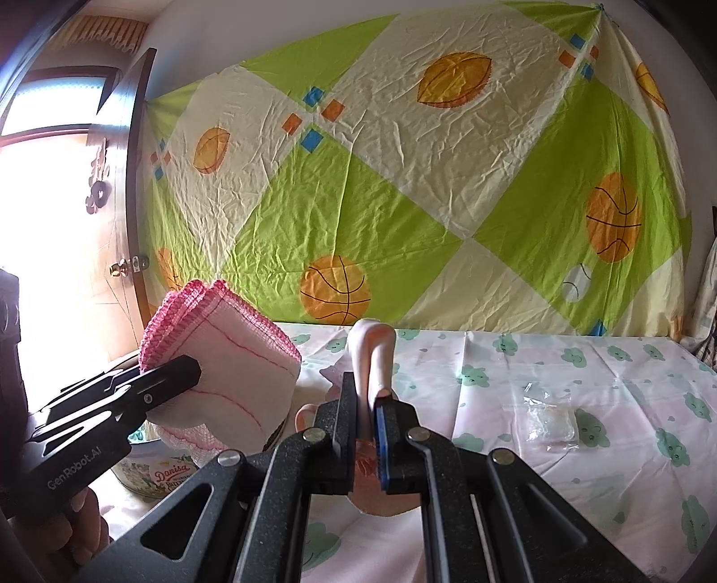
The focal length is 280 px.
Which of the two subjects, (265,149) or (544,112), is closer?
(544,112)

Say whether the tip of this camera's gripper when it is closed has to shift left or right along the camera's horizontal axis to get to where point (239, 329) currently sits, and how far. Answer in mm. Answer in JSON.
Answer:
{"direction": "left", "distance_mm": 81}

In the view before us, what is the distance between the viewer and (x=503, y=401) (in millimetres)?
268

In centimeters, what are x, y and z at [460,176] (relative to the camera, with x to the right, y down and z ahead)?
(15.7, -21.2, 38.4)

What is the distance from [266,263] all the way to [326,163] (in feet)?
0.795

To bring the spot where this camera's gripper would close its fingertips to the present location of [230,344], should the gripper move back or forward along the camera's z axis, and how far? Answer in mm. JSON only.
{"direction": "forward", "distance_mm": 29}

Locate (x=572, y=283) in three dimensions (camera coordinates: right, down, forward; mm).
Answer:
(367, -44, 378)

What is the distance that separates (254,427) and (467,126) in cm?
48.1

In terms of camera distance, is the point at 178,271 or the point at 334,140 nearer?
the point at 334,140

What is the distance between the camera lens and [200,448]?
5.05 inches

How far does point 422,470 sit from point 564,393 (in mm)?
298

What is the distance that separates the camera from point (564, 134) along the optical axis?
294 mm

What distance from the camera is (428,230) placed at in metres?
0.432

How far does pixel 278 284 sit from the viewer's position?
563mm

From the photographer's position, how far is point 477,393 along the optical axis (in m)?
0.292

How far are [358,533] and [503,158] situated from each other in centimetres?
50.0

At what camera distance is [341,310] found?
543mm

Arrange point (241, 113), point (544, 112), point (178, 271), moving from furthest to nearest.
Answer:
point (178, 271)
point (241, 113)
point (544, 112)

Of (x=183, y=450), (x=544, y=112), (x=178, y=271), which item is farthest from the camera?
(x=178, y=271)

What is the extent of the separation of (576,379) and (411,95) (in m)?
0.505

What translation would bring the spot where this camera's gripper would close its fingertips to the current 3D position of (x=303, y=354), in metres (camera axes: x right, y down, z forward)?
(-0.100, 0.041, 0.328)

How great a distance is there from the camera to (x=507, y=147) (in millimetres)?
341

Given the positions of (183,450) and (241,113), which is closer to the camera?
(183,450)

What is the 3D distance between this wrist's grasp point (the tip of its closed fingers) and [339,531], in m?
0.121

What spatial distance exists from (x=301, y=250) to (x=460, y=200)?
0.305m

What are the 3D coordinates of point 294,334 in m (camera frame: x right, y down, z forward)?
(-0.139, 0.052, 0.554)

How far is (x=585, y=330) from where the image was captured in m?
0.385
